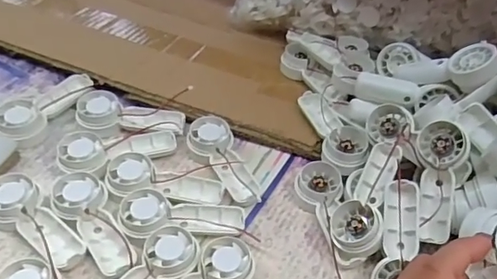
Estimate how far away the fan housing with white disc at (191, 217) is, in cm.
44.1
